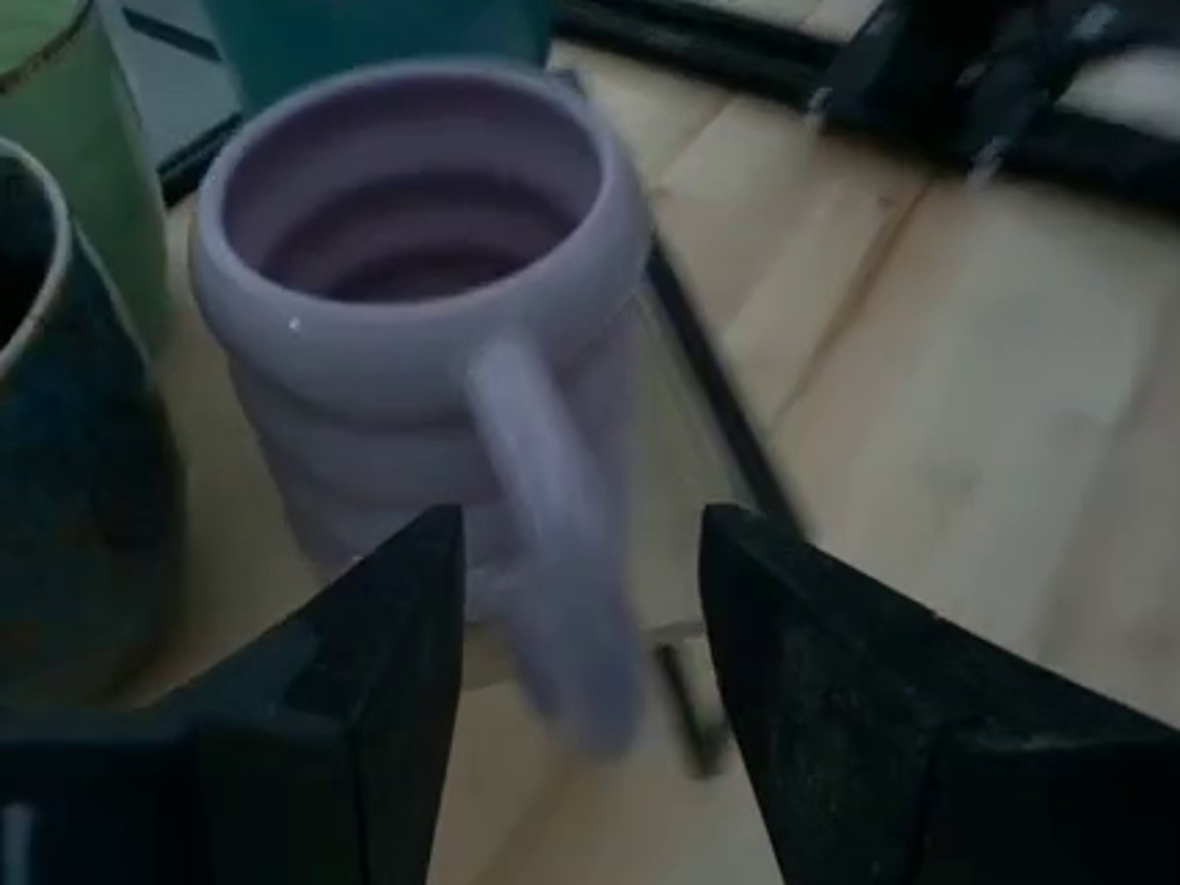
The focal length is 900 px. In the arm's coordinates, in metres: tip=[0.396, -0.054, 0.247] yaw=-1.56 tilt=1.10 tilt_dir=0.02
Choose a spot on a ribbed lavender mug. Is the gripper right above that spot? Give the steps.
Ribbed lavender mug: at (428, 307)
Going straight down, the gripper lands at: (584, 675)
Offset right in the image ~ -0.023 m
Offset up in the image ~ 0.047 m
Image right, in the arm's axes = (cos(yaw), sin(yaw)) = (cos(-1.56), sin(-1.56)) = (0.011, -1.000)
Image up, in the arm's axes = (-sin(yaw), cos(yaw)) = (1.000, 0.011)
Move = offset right * image right + offset up * image up = -0.023 * (0.011, -1.000) + 0.047 * (1.000, 0.011) = (0.047, 0.024) m
New position = tip + move = (0.396, -0.054) + (0.047, 0.024) = (0.443, -0.030) m
Distance to move = sqrt(0.047**2 + 0.024**2) = 0.053 m
Lined up (within 0.02 m)? 0.053 >= 0.02, so no
